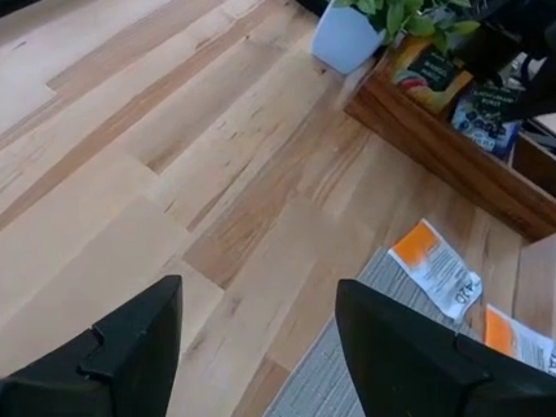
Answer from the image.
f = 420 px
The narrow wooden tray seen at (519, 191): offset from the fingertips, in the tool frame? 27.0 cm right; 5.1 cm down; 29.6 cm forward
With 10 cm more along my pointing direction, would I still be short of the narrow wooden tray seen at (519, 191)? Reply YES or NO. YES
